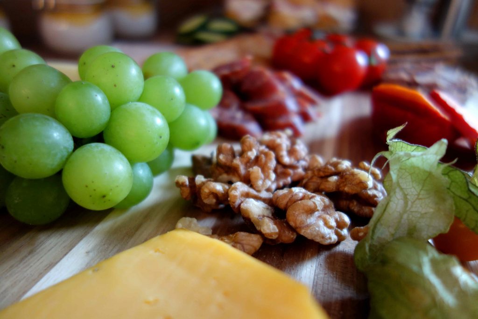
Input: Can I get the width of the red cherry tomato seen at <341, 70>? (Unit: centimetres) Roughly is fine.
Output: About 3 centimetres across.
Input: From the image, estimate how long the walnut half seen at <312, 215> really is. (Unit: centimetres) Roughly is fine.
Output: I make the walnut half seen at <312, 215> about 3 centimetres.
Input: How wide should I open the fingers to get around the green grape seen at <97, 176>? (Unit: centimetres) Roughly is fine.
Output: 2 centimetres or so.
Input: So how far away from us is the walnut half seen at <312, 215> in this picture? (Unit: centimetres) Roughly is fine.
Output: It's 16 centimetres away.
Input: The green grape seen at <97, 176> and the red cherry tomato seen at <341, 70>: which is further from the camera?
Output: It would be the red cherry tomato.
